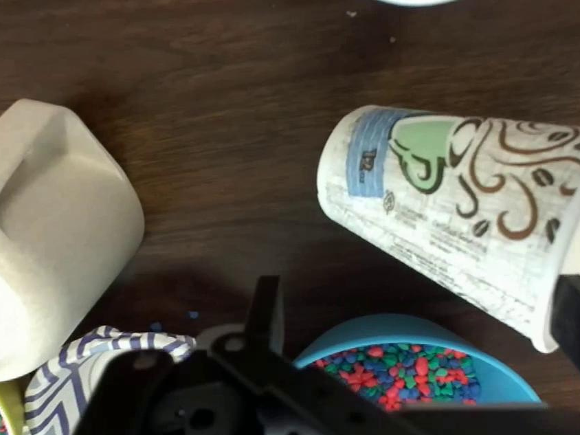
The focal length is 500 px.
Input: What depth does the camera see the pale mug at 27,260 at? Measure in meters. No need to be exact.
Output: 0.21 m
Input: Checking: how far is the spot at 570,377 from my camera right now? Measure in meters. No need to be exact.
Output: 0.31 m
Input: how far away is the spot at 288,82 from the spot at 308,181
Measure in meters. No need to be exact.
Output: 0.05 m
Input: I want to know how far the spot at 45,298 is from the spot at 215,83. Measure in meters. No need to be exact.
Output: 0.13 m
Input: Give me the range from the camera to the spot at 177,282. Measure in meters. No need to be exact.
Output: 0.32 m
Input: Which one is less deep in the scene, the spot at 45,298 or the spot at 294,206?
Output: the spot at 45,298
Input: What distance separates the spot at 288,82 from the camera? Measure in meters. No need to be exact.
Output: 0.26 m
